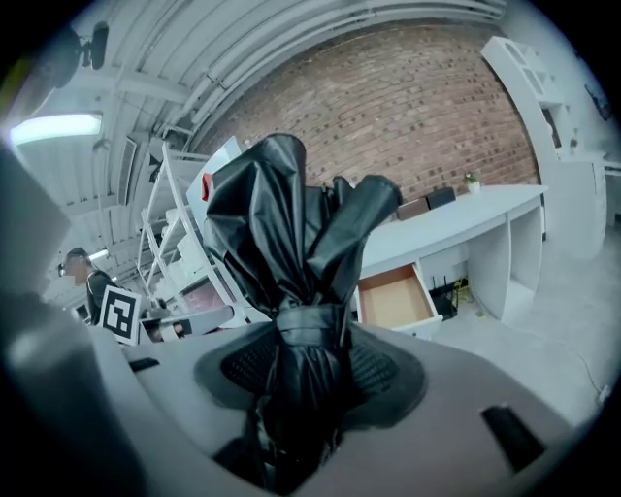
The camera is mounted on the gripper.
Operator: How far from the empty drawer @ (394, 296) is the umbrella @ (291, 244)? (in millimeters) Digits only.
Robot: 725
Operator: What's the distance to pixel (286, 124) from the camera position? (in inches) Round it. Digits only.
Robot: 39
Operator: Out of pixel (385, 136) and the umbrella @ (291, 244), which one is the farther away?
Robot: pixel (385, 136)
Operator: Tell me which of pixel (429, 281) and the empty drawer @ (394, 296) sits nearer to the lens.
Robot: empty drawer @ (394, 296)
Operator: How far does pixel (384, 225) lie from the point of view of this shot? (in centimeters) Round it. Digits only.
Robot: 99
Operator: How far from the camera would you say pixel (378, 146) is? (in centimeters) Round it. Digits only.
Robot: 87
